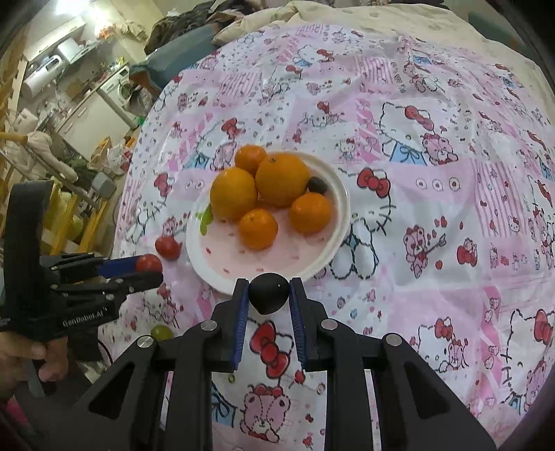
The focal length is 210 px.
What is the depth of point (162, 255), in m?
0.27
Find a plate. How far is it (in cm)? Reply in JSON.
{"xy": [218, 257], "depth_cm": 25.0}
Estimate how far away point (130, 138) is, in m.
1.88
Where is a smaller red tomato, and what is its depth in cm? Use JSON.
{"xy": [168, 248], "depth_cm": 26.6}
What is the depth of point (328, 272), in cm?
20.5
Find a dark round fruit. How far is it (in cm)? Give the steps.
Position in the image: (269, 290)
Edge pixels: (253, 306), (284, 277)
Size in the image = sqrt((284 - 253)^2 + (306 - 277)^2) = 42 px
Physical size: about 2.4 cm
Depth = focal length * physical size / size in the image = 210 * 2.4 / 42 = 12.0 cm
